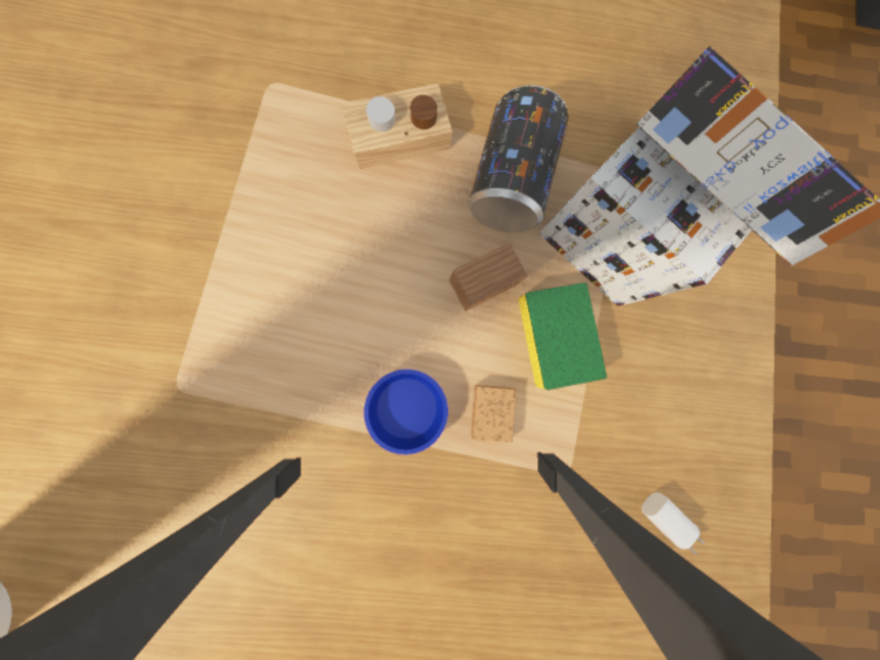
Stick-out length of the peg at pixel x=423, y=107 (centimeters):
1.2
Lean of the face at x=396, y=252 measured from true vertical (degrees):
90
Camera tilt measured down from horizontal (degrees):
84
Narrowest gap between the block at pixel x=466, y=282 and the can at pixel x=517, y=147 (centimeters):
2.5
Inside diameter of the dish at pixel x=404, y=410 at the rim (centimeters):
7.2
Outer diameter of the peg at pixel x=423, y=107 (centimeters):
2.7
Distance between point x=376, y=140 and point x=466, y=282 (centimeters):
17.3
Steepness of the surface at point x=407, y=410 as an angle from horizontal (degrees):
0
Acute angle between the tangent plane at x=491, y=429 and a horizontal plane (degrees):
0
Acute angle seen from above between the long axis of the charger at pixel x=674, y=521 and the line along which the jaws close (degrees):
45
